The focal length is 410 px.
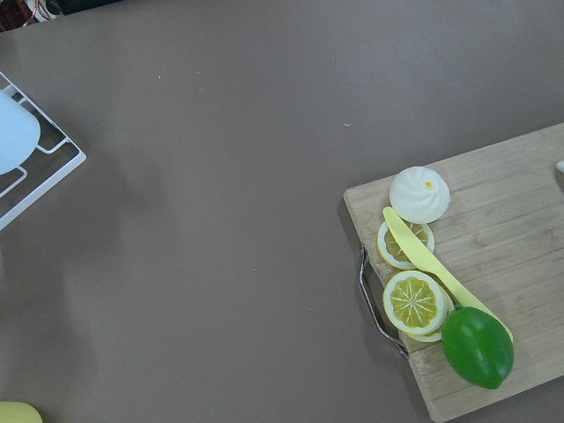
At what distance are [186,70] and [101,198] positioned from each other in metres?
0.185

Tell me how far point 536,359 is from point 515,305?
0.052 m

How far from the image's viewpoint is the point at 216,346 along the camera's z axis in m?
0.400

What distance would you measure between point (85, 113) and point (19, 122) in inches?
4.96

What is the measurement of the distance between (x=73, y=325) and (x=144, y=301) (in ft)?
0.233

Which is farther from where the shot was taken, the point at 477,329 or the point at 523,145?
the point at 523,145

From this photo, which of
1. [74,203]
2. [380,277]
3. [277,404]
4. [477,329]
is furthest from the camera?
[74,203]

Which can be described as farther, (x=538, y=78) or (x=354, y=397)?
(x=538, y=78)

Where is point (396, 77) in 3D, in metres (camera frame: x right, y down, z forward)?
(0.138, -0.166, 0.499)

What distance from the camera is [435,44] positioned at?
1.689 feet

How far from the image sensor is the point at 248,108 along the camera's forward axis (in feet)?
1.584

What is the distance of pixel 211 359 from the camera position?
0.396 metres

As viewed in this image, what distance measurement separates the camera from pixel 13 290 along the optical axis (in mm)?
415

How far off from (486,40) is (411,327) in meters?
0.380

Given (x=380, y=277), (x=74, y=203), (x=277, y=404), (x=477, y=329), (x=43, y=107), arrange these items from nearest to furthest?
1. (x=477, y=329)
2. (x=277, y=404)
3. (x=380, y=277)
4. (x=74, y=203)
5. (x=43, y=107)

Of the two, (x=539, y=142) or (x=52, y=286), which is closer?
(x=52, y=286)

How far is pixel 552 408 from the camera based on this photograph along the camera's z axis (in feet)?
1.265

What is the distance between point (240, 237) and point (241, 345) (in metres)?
0.109

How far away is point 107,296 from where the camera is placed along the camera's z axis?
41.4 centimetres

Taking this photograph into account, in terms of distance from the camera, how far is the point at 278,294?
0.416 metres

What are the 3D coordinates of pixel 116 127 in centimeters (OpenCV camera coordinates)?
(-19.1, -10.0, 47.3)

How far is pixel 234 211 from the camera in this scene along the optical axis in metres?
0.443

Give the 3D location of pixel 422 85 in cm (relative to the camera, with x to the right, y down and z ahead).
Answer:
(17.0, -15.6, 49.7)
